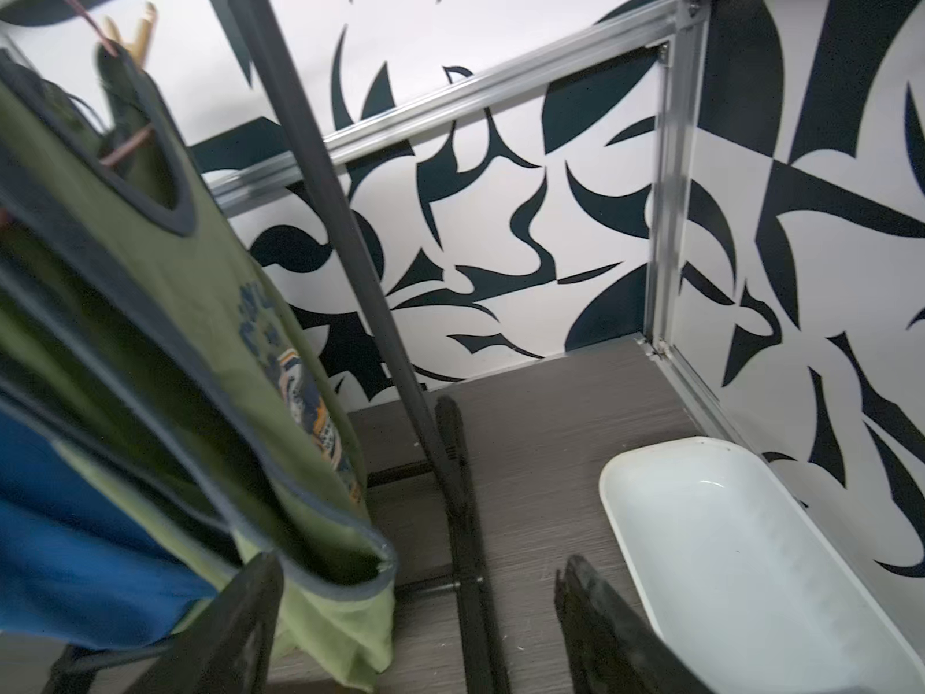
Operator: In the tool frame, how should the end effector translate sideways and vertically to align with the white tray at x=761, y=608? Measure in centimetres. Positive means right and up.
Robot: 30.7, -27.5
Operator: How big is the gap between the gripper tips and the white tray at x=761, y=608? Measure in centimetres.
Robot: 44.3
